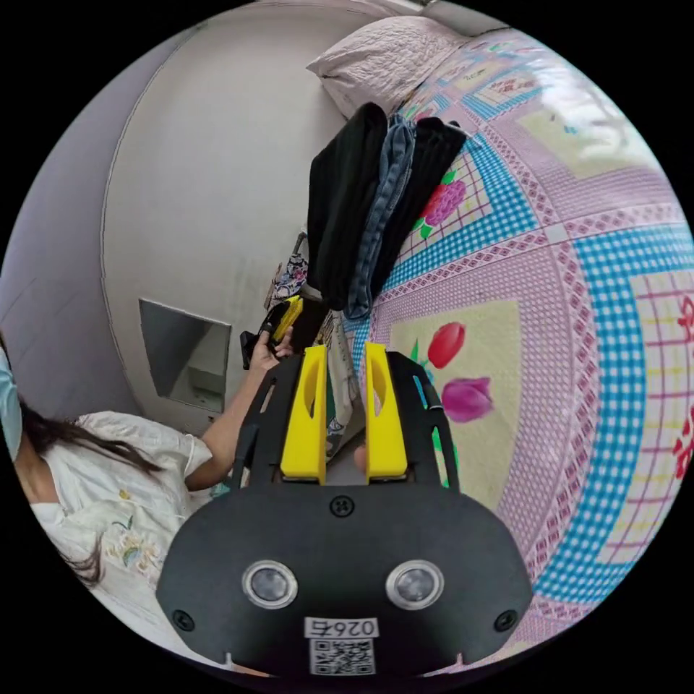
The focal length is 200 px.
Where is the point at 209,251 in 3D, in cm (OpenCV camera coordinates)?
(-107.0, -79.9, 127.1)

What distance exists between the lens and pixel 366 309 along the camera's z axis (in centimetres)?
34.7

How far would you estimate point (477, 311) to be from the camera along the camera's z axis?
16.5 centimetres

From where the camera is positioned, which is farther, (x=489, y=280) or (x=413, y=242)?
(x=413, y=242)

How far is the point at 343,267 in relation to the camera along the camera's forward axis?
0.323 m

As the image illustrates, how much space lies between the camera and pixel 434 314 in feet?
0.707

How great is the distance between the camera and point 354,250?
303 mm

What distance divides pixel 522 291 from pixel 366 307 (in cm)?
24.8

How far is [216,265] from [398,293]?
168.1 centimetres

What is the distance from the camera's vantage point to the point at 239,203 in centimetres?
109.0

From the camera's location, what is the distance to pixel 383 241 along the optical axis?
288 mm

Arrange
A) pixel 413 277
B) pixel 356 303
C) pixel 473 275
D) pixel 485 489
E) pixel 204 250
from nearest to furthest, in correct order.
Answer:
pixel 485 489, pixel 473 275, pixel 413 277, pixel 356 303, pixel 204 250

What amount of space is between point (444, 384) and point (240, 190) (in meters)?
1.647

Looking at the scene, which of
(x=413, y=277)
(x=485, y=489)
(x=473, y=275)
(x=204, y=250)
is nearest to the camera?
(x=485, y=489)

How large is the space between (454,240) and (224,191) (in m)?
1.599

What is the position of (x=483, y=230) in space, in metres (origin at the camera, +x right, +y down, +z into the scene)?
(0.145, -0.131, 0.163)

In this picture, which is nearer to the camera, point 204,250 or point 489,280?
point 489,280

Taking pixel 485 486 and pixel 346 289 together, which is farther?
pixel 346 289

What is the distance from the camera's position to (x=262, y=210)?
117.4 centimetres

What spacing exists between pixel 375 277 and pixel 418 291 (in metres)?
0.096

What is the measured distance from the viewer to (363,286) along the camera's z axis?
0.324 meters

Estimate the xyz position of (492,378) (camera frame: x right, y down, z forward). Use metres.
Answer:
(0.120, 0.020, 0.141)

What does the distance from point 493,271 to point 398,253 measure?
0.589 ft
